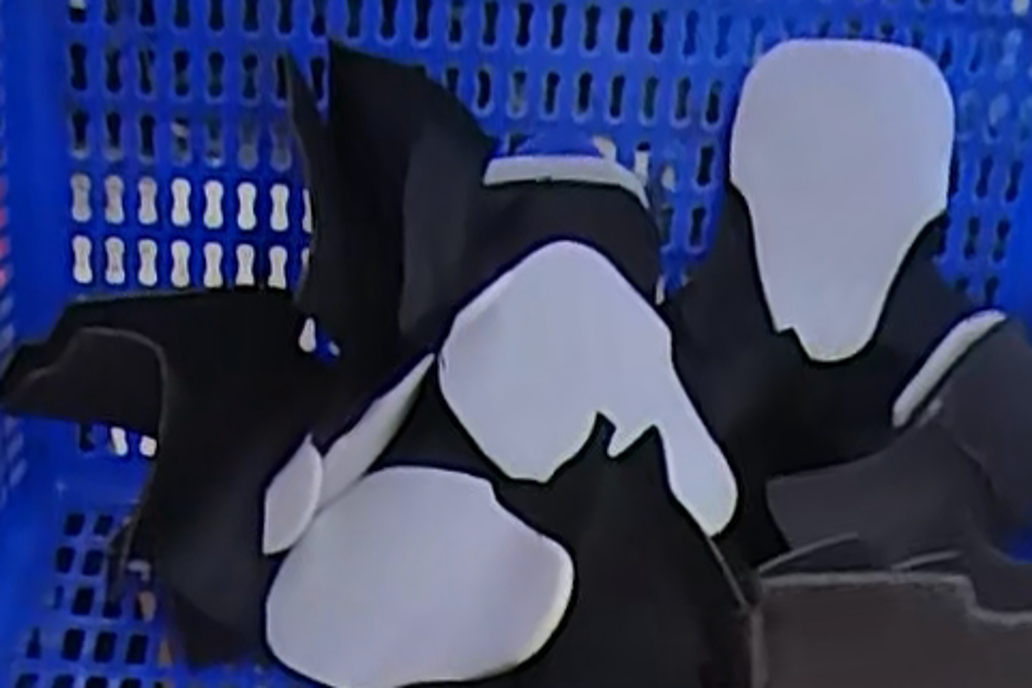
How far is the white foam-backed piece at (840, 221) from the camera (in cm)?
65.8
